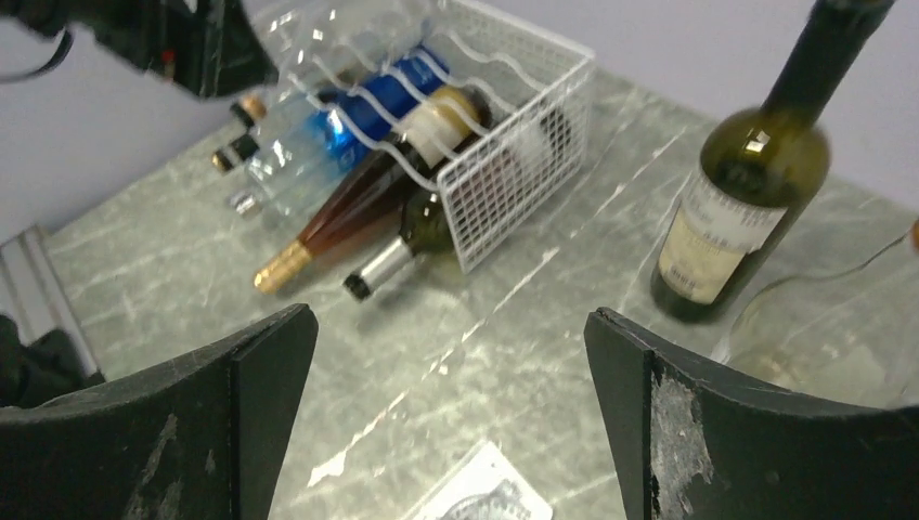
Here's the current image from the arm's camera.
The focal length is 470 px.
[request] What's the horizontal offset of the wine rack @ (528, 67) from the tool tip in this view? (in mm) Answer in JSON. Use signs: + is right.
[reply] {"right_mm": 70}
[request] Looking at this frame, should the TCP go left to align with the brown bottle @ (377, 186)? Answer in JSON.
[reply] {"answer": true}
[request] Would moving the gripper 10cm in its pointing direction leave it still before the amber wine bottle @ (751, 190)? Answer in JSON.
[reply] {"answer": true}
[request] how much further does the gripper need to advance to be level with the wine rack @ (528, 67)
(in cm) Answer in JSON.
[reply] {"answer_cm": 40.4}
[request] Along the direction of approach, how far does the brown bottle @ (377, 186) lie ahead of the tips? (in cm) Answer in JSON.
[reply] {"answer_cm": 30.6}
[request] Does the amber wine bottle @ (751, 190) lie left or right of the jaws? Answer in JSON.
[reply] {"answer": "right"}
